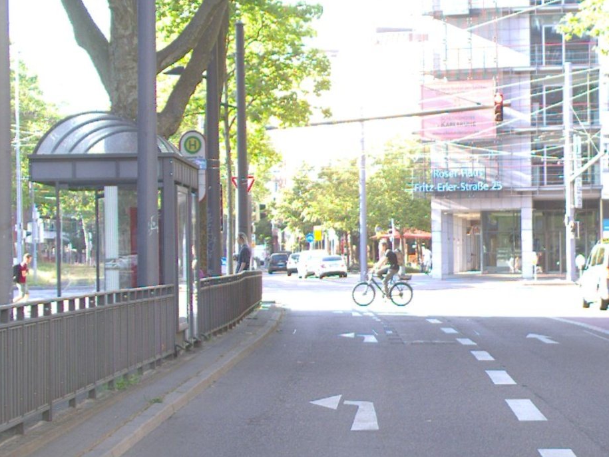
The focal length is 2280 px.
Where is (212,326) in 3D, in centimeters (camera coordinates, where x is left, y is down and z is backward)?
(128, 135, -3188)

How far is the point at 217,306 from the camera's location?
33.2 meters

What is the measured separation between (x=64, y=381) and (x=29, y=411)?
166 cm

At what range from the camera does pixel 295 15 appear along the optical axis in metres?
57.6

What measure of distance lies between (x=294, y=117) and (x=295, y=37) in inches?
132

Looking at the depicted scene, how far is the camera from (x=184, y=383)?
24.7 m

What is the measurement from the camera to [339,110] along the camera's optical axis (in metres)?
57.6

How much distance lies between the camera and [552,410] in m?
22.1

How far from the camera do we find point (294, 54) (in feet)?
191

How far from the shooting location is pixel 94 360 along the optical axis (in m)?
19.7

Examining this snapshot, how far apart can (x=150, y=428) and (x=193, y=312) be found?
33.6 ft

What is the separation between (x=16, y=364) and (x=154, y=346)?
885 centimetres

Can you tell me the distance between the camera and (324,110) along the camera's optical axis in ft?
188

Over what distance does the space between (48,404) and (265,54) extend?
41.3 metres

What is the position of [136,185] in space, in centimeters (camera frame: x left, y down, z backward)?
(234, -60, -3194)

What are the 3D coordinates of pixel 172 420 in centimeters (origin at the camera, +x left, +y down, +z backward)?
(115, 167, -1995)

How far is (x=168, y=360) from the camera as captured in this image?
25.8 m
